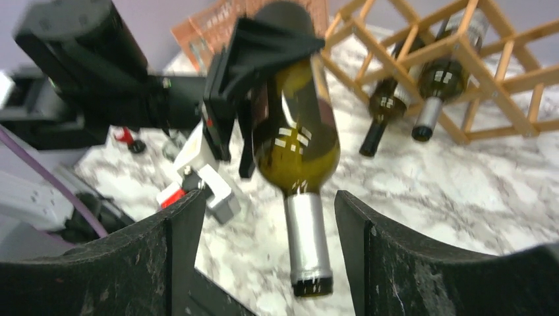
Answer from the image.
[request] Do I correct left or right to get aligned with the wine bottle at (296,141)? Reply in plain English.
[reply] Right for the wine bottle at (296,141).
[request] Is the fingertip distance to the wooden lattice wine rack at (496,88) shorter than 240 millimeters?
[reply] nope
[request] Looking down the gripper's axis, how far ahead of the tips is the wine bottle at (296,141)? Reply in plain English.
[reply] I'd say 70 millimeters.
